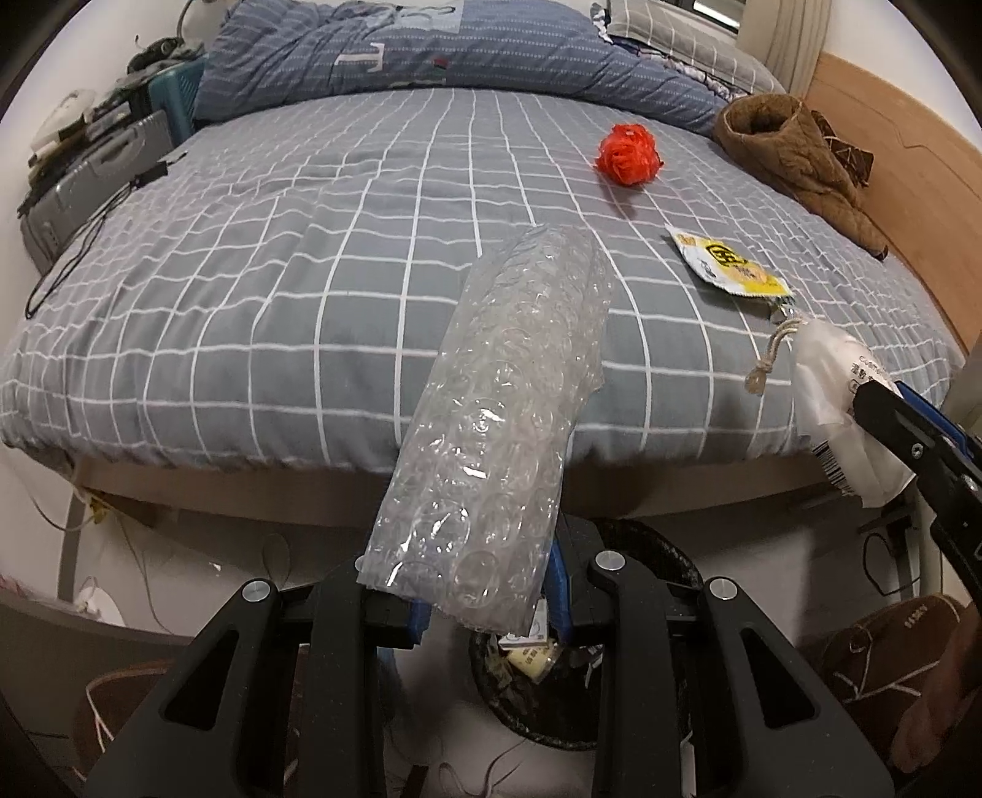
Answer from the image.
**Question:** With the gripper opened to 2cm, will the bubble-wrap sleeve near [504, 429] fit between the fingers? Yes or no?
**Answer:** No.

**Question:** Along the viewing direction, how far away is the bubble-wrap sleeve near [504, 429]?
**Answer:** 8.4cm.

